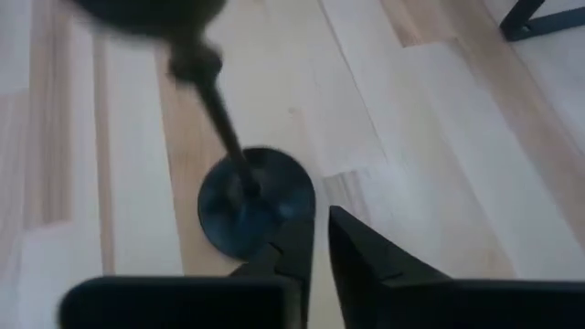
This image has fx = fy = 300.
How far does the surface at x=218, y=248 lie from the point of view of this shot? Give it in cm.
16.7cm or so.
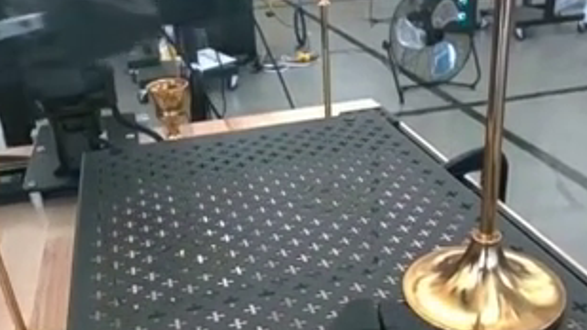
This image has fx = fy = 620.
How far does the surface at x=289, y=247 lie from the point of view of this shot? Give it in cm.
31.0cm or so.
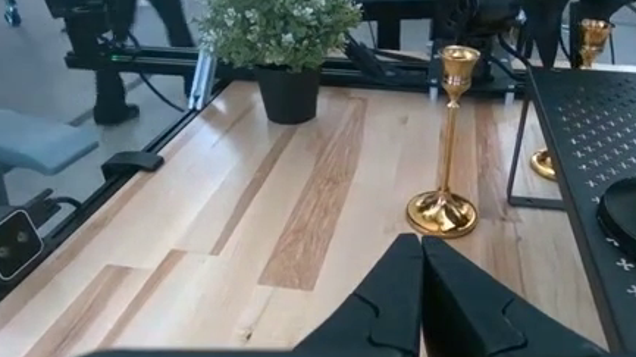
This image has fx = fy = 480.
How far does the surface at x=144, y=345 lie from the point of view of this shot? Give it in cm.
35.2cm or so.
